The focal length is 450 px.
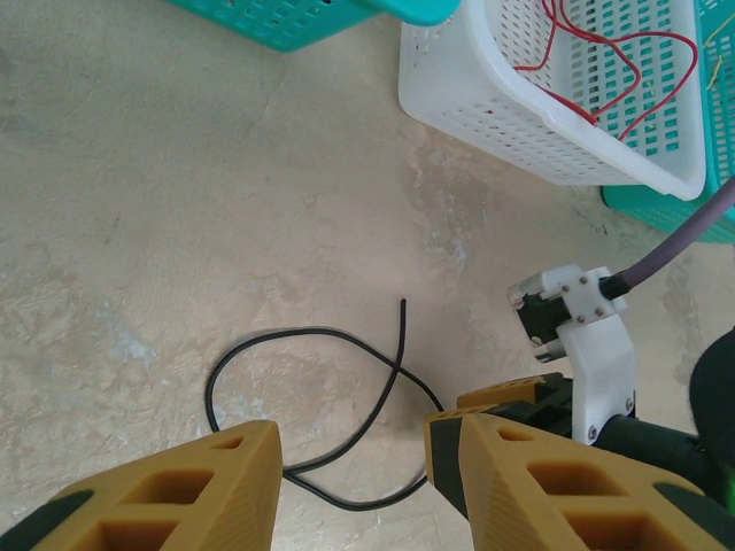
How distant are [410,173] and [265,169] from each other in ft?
0.35

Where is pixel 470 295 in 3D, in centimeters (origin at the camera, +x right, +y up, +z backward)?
(7.9, -1.7, -33.0)

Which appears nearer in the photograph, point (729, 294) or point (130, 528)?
point (130, 528)

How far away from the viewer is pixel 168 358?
0.21 m

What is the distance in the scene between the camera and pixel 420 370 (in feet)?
0.97

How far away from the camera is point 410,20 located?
0.18 meters

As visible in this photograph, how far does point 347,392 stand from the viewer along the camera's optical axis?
10.31 inches

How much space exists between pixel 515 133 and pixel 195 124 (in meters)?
0.20

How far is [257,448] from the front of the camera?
0.08 meters

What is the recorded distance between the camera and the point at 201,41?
23.8 centimetres

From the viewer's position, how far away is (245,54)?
0.826 feet

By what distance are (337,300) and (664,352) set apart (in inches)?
16.77

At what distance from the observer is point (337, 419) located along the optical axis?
0.838 feet

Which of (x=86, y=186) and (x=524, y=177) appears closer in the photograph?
(x=86, y=186)

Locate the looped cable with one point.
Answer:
(303, 331)

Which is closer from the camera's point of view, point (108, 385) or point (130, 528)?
point (130, 528)

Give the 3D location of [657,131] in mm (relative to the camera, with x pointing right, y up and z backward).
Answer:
(241, 116, -362)

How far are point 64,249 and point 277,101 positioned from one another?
0.452 feet
